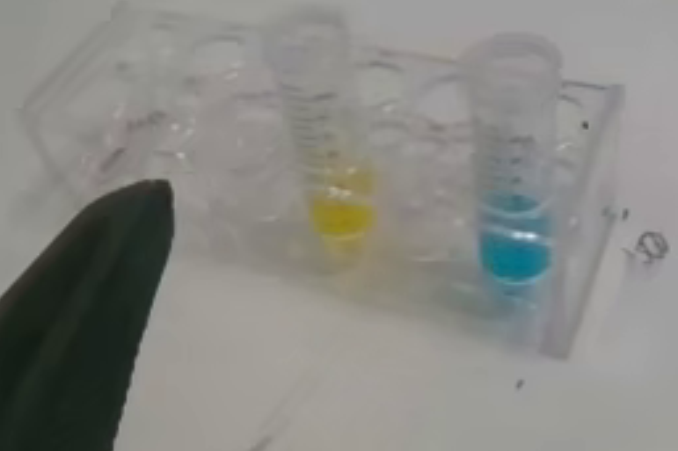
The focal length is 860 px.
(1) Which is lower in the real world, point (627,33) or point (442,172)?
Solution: Point (627,33).
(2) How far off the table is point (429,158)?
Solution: ~5.9 centimeters.
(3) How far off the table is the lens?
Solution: ~29.5 centimeters.
